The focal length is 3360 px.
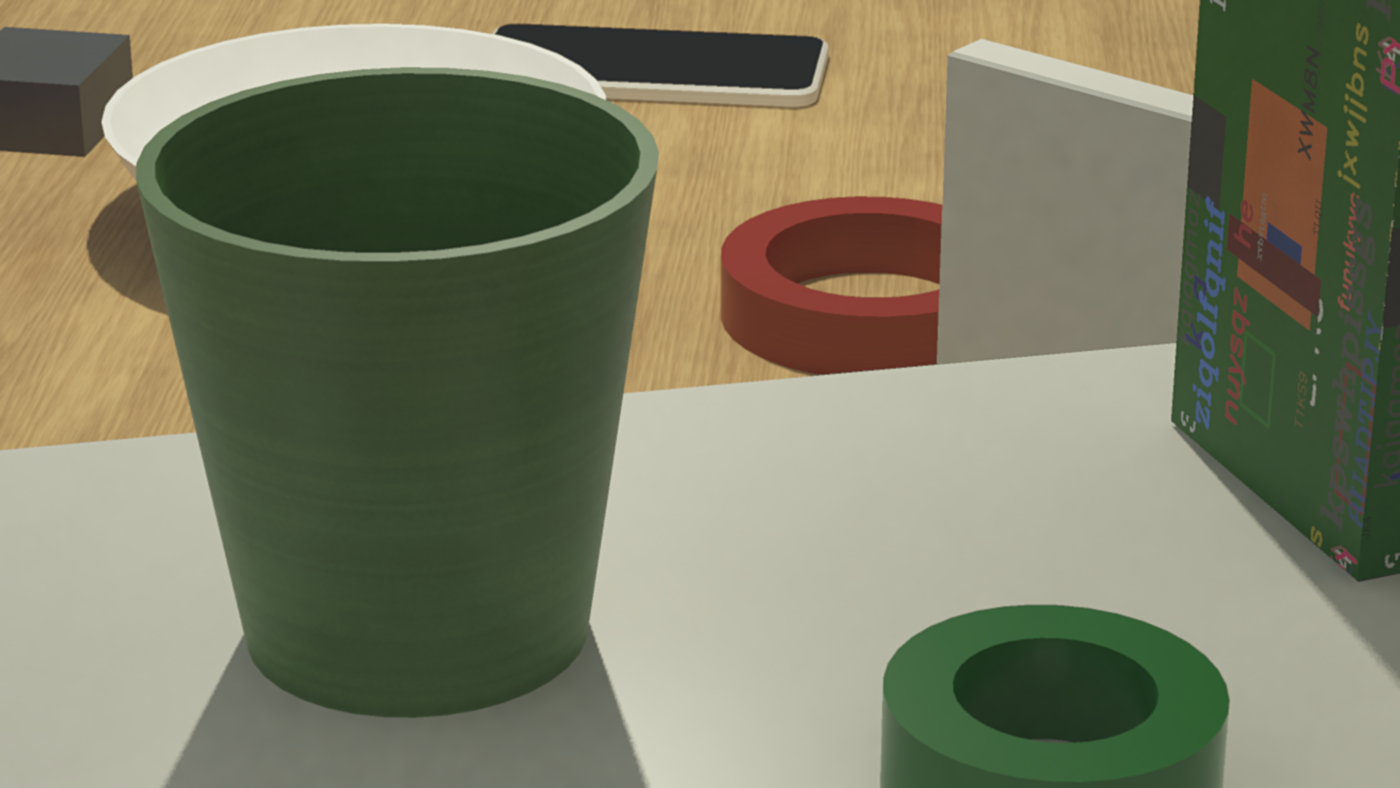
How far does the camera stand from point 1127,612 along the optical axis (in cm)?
58.4

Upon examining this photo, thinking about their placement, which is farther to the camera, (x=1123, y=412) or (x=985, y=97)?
(x=985, y=97)

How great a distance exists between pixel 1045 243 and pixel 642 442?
0.225 m

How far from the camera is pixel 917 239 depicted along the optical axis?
123.3cm

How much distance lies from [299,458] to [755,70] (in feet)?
2.965

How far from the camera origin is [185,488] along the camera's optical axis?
0.626 metres

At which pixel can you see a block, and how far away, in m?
(58, 88), 1.336 m

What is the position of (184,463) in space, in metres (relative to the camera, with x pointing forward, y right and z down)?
(0.635, -0.097, 0.013)

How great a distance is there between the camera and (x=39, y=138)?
1347mm

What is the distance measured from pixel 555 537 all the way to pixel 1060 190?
0.316 m

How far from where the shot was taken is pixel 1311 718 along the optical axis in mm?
552

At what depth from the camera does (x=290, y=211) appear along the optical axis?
22.65 inches

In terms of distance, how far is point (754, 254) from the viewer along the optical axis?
1.199m

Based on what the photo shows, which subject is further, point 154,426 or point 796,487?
point 154,426

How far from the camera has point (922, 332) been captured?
3.793 feet

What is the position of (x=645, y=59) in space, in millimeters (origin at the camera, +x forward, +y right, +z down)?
(1426, -23, -142)

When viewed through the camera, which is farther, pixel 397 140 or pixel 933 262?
pixel 933 262

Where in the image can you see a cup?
[406, 376]

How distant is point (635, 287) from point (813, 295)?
0.628 m
